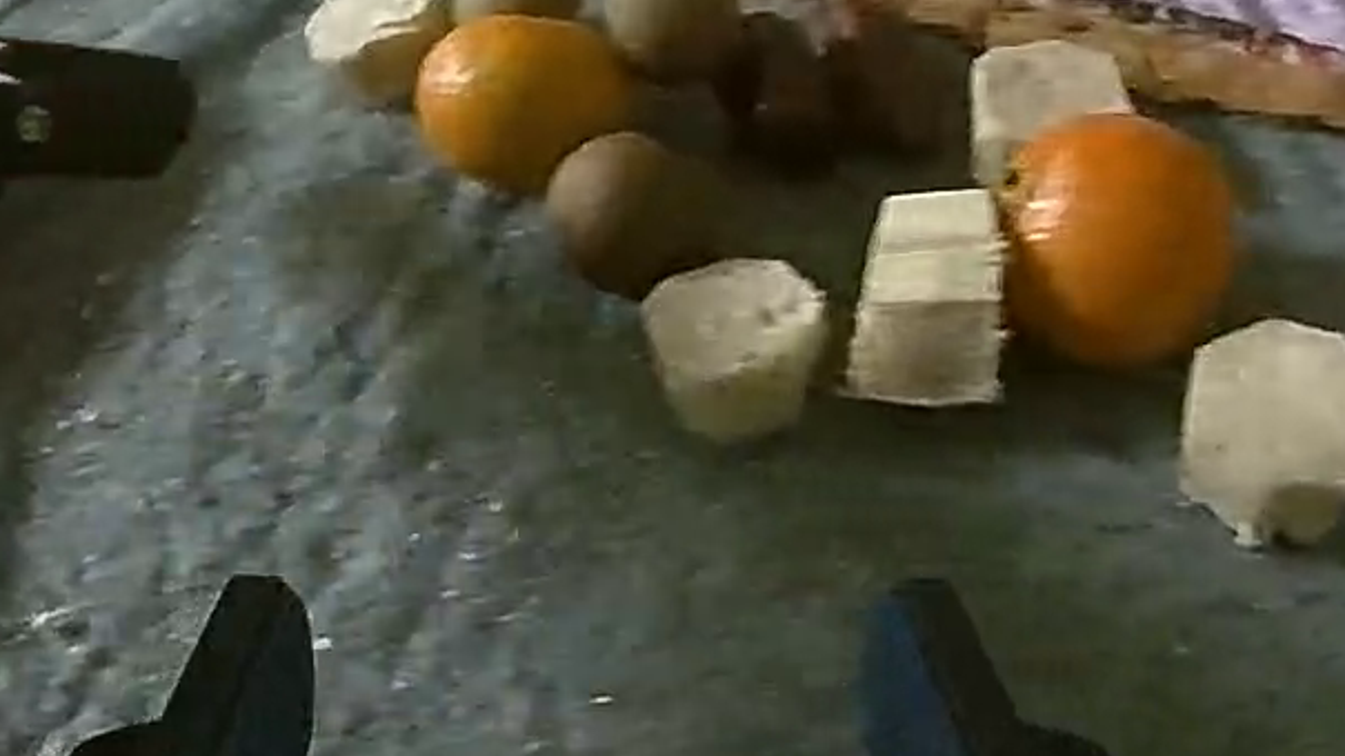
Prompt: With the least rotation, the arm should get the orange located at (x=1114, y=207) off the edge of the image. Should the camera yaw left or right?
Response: left

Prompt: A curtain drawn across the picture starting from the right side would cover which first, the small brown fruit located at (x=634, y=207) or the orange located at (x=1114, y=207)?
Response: the orange

